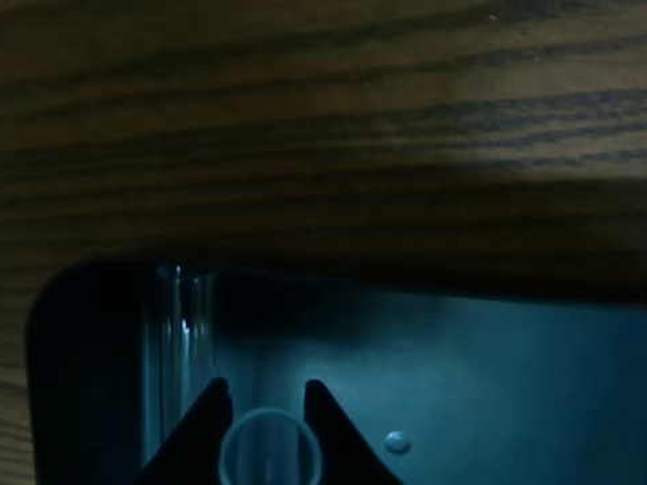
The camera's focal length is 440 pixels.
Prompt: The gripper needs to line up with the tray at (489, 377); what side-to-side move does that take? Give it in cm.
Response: 6.6 cm to the right

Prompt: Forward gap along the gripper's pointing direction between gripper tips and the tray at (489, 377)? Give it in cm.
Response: approximately 2.9 cm

